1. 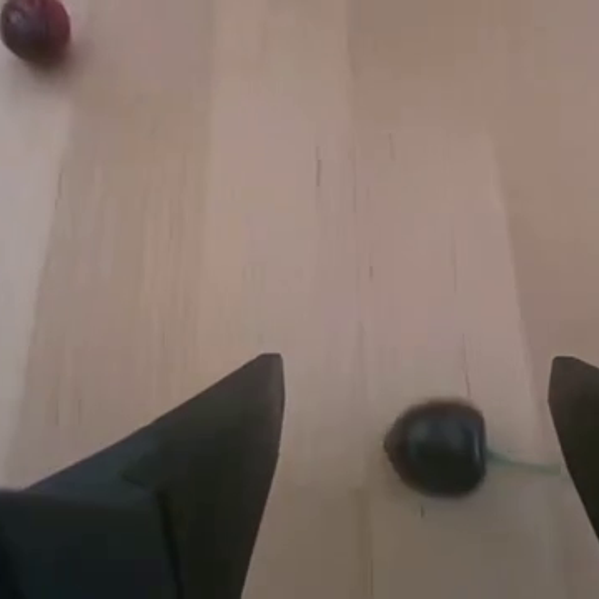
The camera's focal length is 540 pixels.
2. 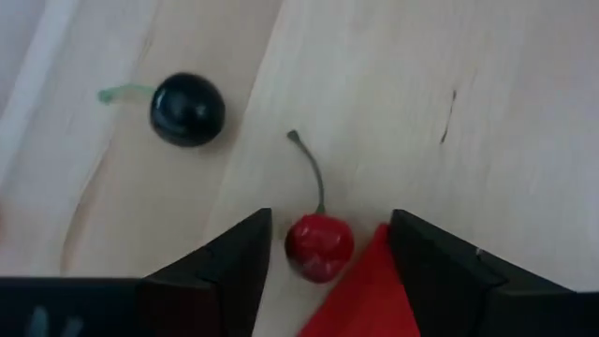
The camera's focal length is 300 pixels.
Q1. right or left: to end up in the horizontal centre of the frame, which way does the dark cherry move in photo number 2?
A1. right

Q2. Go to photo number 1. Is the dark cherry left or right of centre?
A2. right

